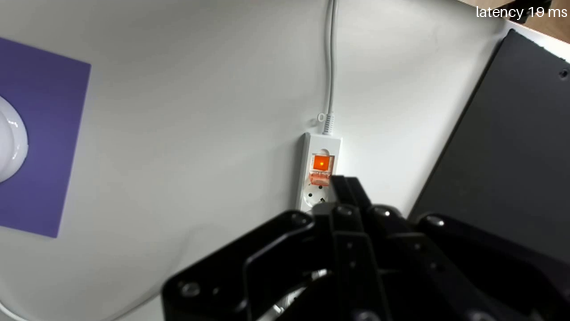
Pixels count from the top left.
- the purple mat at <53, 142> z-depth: 0.452m
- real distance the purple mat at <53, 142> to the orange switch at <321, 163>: 0.372m
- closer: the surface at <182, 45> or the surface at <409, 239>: the surface at <409, 239>
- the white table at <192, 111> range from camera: 0.463m
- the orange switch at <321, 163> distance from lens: 0.464m
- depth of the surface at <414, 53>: 0.477m
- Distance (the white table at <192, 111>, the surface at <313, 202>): 0.219m
